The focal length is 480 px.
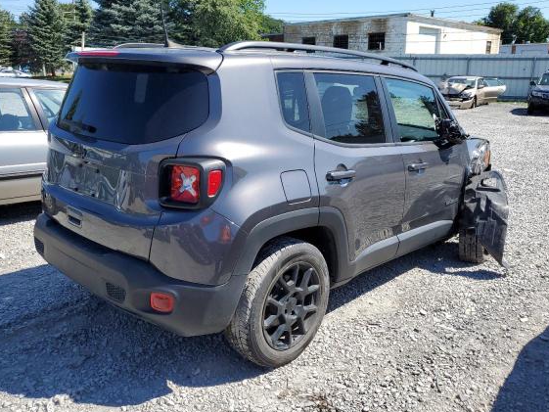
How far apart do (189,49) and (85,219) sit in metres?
1.16

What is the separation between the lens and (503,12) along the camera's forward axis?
74.4 meters

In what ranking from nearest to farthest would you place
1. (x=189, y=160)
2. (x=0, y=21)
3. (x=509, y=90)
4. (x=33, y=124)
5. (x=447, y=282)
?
1. (x=189, y=160)
2. (x=447, y=282)
3. (x=33, y=124)
4. (x=509, y=90)
5. (x=0, y=21)

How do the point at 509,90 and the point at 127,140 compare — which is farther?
the point at 509,90

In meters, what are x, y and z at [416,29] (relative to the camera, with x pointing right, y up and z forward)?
(10.97, 13.62, 37.07)

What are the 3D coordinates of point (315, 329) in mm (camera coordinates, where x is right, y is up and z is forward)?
(266, -798, 3141)

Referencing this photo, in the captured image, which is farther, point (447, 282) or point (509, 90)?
point (509, 90)

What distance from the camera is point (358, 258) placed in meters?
3.33

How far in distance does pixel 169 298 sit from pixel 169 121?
36.0 inches

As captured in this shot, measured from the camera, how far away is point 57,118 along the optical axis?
10.7 ft

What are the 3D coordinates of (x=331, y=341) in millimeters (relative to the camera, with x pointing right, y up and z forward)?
(389, -923, 3318)

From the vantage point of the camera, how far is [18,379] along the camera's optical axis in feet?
9.29

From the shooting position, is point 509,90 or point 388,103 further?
point 509,90

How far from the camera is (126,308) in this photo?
102 inches

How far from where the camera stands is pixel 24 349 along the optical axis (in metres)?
3.11

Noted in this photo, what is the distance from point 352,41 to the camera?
39073 mm

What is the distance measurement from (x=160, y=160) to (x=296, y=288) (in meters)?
1.13

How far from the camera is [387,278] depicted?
14.3ft

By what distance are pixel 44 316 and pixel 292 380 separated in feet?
6.17

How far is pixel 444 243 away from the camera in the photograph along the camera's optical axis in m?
5.26

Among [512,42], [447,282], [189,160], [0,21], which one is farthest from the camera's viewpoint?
[512,42]

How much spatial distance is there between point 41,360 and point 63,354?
12 cm

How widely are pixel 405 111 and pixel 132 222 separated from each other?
7.88 ft
